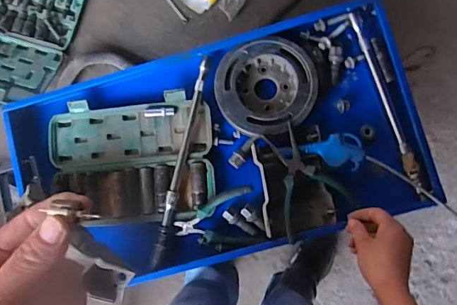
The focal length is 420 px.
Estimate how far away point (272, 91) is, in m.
0.676
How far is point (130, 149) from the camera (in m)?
0.700
